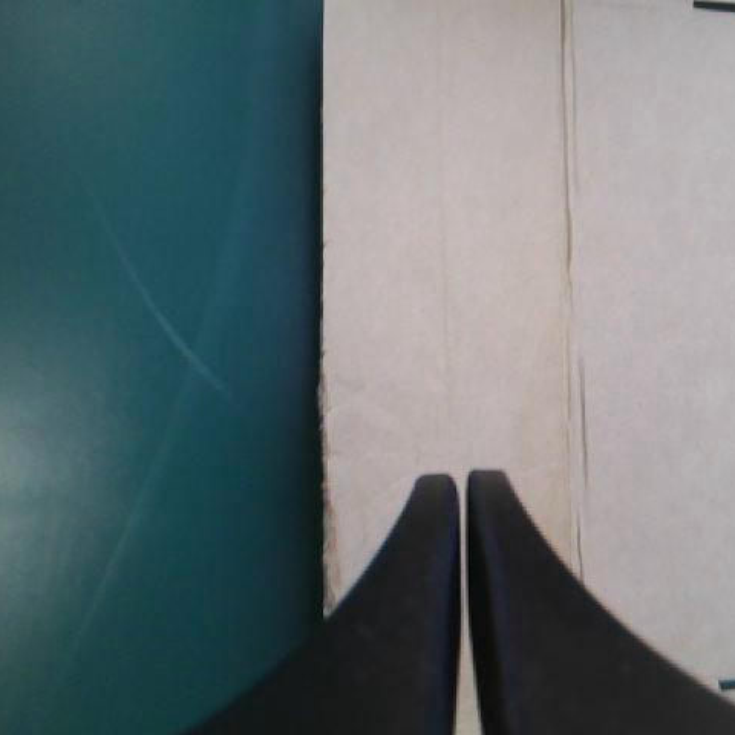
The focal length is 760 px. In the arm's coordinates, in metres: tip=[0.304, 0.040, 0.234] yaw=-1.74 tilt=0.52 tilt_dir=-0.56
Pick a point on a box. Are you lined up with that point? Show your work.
Box: at (706, 337)
Spot straight below the gripper: (369, 468)
Error right in the image ~ 0.137 m
Error up in the image ~ 0.047 m
Image right, in the arm's axes = (cos(yaw), sin(yaw)) = (cos(-1.74), sin(-1.74)) = (-0.168, -0.986)
Image up, in the arm's axes = (-sin(yaw), cos(yaw)) = (0.986, -0.168)
Move = error right * image right + error up * image up = 0.137 * (-0.168, -0.986) + 0.047 * (0.986, -0.168) = (0.023, -0.143) m
Target = tip + move = (0.304, 0.040) + (0.023, -0.143) = (0.327, -0.103) m
Length of the move = sqrt(0.023**2 + (-0.143)**2) = 0.145 m
Lined up (within 0.02 m)? 0.145 >= 0.02, so no
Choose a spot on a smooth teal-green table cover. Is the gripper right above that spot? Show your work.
Smooth teal-green table cover: at (126, 383)
Spot straight below the gripper: (369, 468)
Error right in the image ~ -0.083 m
Error up in the image ~ 0.034 m
Image right, in the arm's axes = (cos(yaw), sin(yaw)) = (cos(-1.74), sin(-1.74)) = (-0.168, -0.986)
Image up, in the arm's axes = (-sin(yaw), cos(yaw)) = (0.986, -0.168)
Move = error right * image right + error up * image up = -0.083 * (-0.168, -0.986) + 0.034 * (0.986, -0.168) = (0.047, 0.076) m
Target = tip + move = (0.304, 0.040) + (0.047, 0.076) = (0.351, 0.116) m
Length of the move = sqrt(0.047**2 + 0.076**2) = 0.089 m
Lined up (within 0.02 m)? 0.089 >= 0.02, so no
